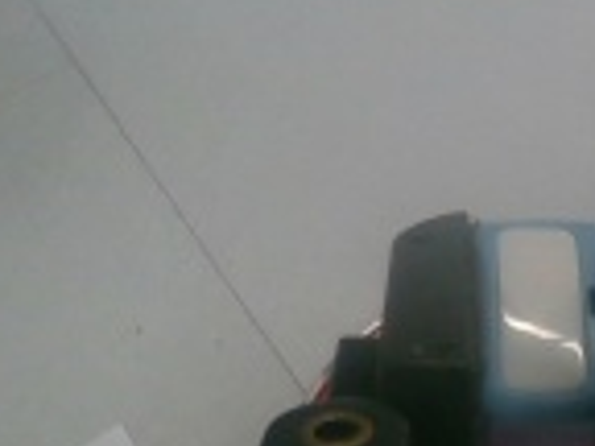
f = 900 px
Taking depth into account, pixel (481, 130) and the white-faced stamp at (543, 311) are 4.8 inches apart.
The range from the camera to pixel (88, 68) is 9.3 inches.
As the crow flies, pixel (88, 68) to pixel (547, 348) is 7.0 inches.
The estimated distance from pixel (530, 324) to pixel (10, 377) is 5.0 inches.
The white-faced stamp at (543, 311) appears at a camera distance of 3.4 inches.
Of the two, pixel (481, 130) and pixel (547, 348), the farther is pixel (481, 130).
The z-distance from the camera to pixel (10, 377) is 7.3 inches.
